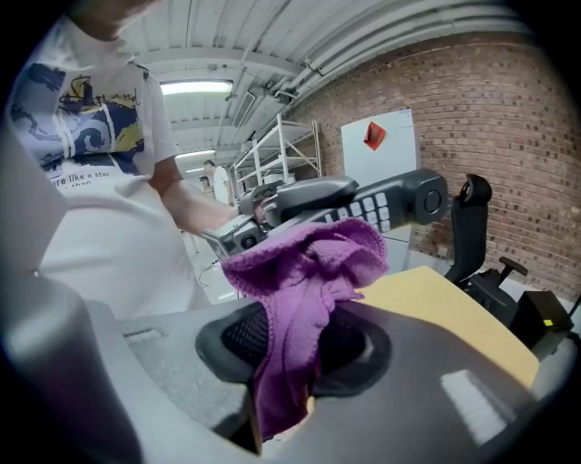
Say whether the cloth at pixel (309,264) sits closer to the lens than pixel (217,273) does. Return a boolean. True
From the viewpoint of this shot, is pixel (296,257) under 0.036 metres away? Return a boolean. False
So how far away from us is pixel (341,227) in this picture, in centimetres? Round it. 9 centimetres
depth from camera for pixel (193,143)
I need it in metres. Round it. 3.15 metres
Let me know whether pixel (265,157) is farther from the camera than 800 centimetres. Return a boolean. False
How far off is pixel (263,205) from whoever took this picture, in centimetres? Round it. 16 centimetres
